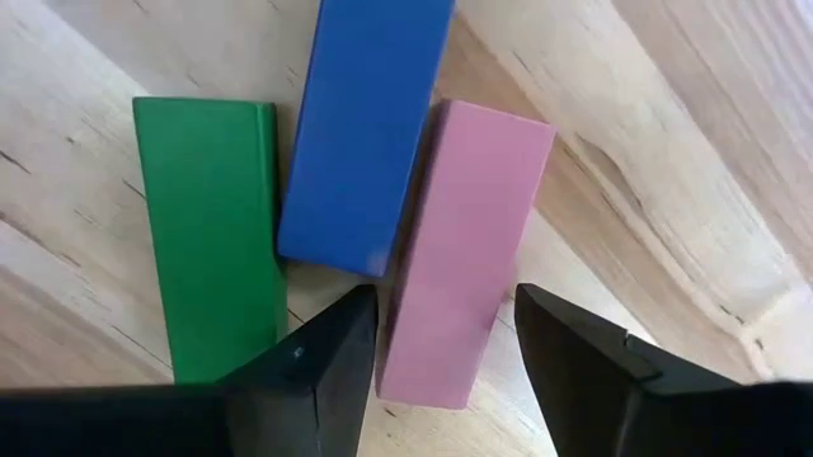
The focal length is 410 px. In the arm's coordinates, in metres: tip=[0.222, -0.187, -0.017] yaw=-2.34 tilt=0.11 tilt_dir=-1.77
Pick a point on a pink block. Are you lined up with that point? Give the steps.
Pink block: at (496, 145)
Going straight down, the gripper lands at: (456, 298)
Gap right in the picture: about 0.004 m
Gap up in the picture: about 0.042 m
Picture right, in the arm's axes = (cos(yaw), sin(yaw)) = (cos(-2.34), sin(-2.34)) = (-0.696, -0.718)
Picture up, in the arm's axes = (-sin(yaw), cos(yaw)) = (0.718, -0.696)
Move = gap right * picture right + gap up * picture up = 0.004 * (-0.696, -0.718) + 0.042 * (0.718, -0.696) = (0.027, -0.032) m
Goal = tip + move = (0.222, -0.187) + (0.027, -0.032) = (0.249, -0.219) m
Distance to move = sqrt(0.027^2 + (-0.032)^2) = 0.042 m
Lined up (within 0.02 m)? 0.042 >= 0.02, so no
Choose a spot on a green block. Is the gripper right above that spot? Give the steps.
Green block: at (207, 139)
Going straight down, the gripper lands at: (456, 298)
Gap right in the picture: about -0.051 m
Gap up in the picture: about 0.044 m
Picture right, in the arm's axes = (cos(yaw), sin(yaw)) = (cos(-2.34), sin(-2.34)) = (-0.696, -0.718)
Picture up, in the arm's axes = (-sin(yaw), cos(yaw)) = (0.718, -0.696)
Move = gap right * picture right + gap up * picture up = -0.051 * (-0.696, -0.718) + 0.044 * (0.718, -0.696) = (0.067, 0.006) m
Goal = tip + move = (0.222, -0.187) + (0.067, 0.006) = (0.289, -0.181) m
Distance to move = sqrt(0.067^2 + 0.006^2) = 0.067 m
Lined up (within 0.02 m)? 0.067 >= 0.02, so no
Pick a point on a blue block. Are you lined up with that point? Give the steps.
Blue block: at (379, 42)
Going straight down, the gripper lands at: (456, 298)
Gap right in the picture: about -0.018 m
Gap up in the picture: about 0.060 m
Picture right, in the arm's axes = (cos(yaw), sin(yaw)) = (cos(-2.34), sin(-2.34)) = (-0.696, -0.718)
Picture up, in the arm's axes = (-sin(yaw), cos(yaw)) = (0.718, -0.696)
Move = gap right * picture right + gap up * picture up = -0.018 * (-0.696, -0.718) + 0.060 * (0.718, -0.696) = (0.056, -0.029) m
Goal = tip + move = (0.222, -0.187) + (0.056, -0.029) = (0.278, -0.216) m
Distance to move = sqrt(0.056^2 + (-0.029)^2) = 0.063 m
Lined up (within 0.02 m)? 0.063 >= 0.02, so no
